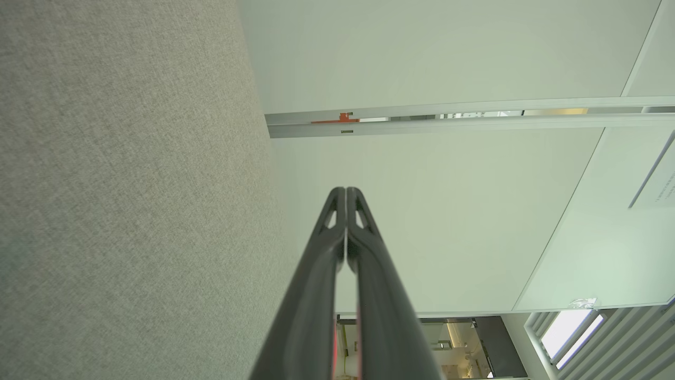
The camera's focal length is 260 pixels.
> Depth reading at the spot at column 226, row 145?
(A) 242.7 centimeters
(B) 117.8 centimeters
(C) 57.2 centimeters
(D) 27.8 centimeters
(D) 27.8 centimeters
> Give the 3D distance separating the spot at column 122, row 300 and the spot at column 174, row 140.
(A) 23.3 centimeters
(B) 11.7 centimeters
(B) 11.7 centimeters
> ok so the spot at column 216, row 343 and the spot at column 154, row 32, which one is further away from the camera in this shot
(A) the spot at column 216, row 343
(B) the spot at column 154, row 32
(A) the spot at column 216, row 343
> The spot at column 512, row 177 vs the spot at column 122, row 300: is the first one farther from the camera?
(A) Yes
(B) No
(A) Yes
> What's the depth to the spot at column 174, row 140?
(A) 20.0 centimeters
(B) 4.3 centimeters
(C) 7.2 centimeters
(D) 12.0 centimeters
(A) 20.0 centimeters
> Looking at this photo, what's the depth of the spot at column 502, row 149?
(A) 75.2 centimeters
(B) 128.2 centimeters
(A) 75.2 centimeters
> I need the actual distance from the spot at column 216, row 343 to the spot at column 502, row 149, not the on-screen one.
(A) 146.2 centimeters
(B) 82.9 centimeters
(B) 82.9 centimeters
